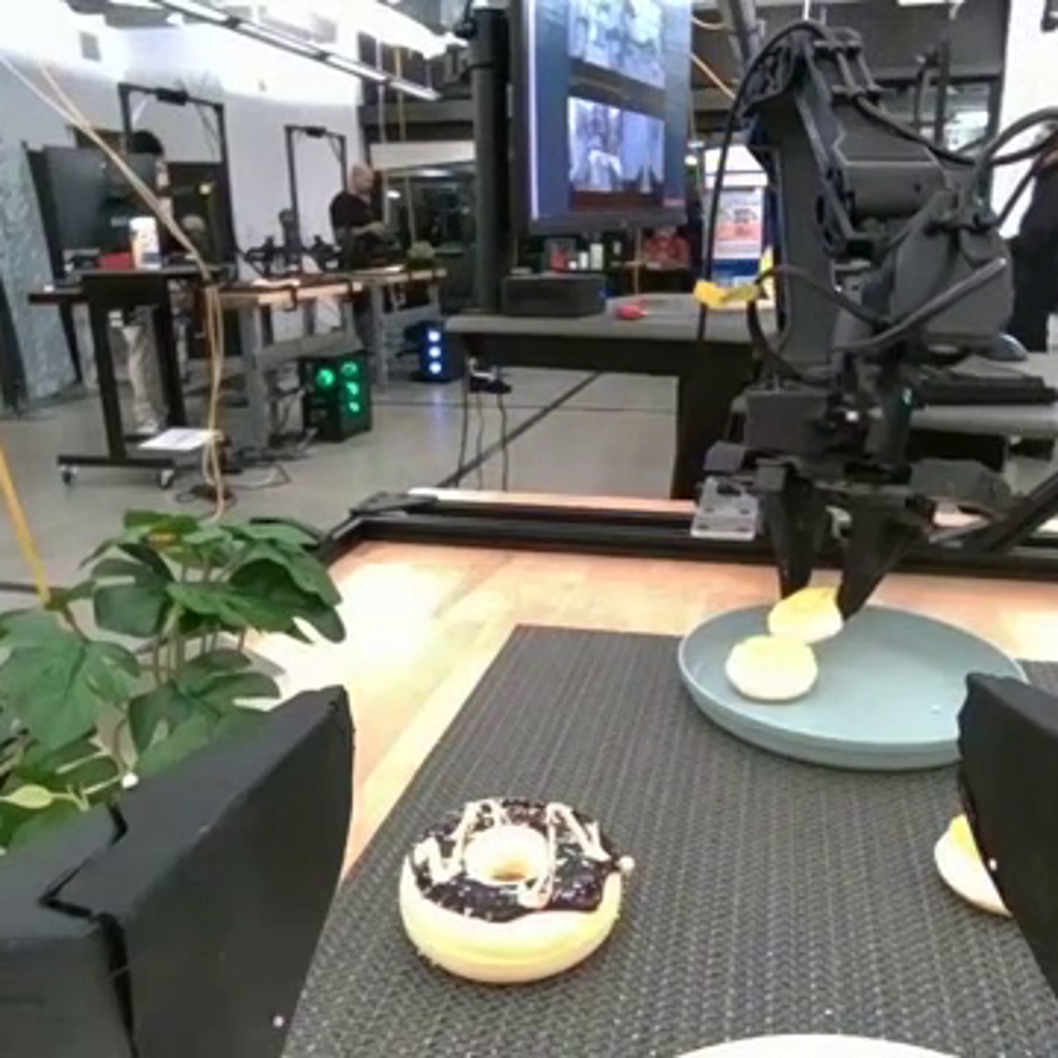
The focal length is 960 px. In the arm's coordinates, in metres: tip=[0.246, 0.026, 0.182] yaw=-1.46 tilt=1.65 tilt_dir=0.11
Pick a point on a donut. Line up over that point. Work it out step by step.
Donut: pixel (515, 868)
Spot straight below the gripper: below the picture
Offset right in the picture ≈ -0.027 m
Offset up in the picture ≈ 0.207 m
Picture right, in the arm's axes = (cos(yaw), sin(yaw)) = (cos(-1.46), sin(-1.46)) = (0.111, -0.994)
Picture up, in the arm's axes = (-sin(yaw), cos(yaw)) = (0.994, 0.111)
Move = offset right * picture right + offset up * picture up = -0.027 * (0.111, -0.994) + 0.207 * (0.994, 0.111) = (0.203, 0.050) m
Target = tip + move = (0.246, 0.026) + (0.203, 0.050) = (0.449, 0.076) m
Distance to move = sqrt(0.203^2 + 0.050^2) = 0.209 m
Lined up before the move (within 0.02 m)? 0.209 >= 0.02, so no
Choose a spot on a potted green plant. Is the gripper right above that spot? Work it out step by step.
Potted green plant: pixel (104, 677)
Spot straight below the gripper: below the picture
Offset right in the picture ≈ -0.184 m
Offset up in the picture ≈ 0.230 m
Picture right, in the arm's axes = (cos(yaw), sin(yaw)) = (cos(-1.46), sin(-1.46)) = (0.111, -0.994)
Picture up, in the arm's axes = (-sin(yaw), cos(yaw)) = (0.994, 0.111)
Move = offset right * picture right + offset up * picture up = -0.184 * (0.111, -0.994) + 0.230 * (0.994, 0.111) = (0.208, 0.208) m
Target = tip + move = (0.246, 0.026) + (0.208, 0.208) = (0.454, 0.234) m
Distance to move = sqrt(0.208^2 + 0.208^2) = 0.294 m
Lined up (within 0.02 m)? 0.294 >= 0.02, so no
